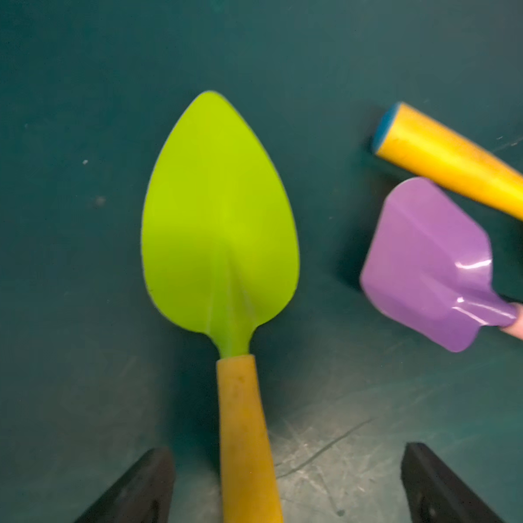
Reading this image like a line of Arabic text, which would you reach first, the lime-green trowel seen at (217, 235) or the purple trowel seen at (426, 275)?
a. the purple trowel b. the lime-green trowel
a
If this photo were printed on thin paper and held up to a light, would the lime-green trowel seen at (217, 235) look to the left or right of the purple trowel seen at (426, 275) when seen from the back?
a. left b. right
b
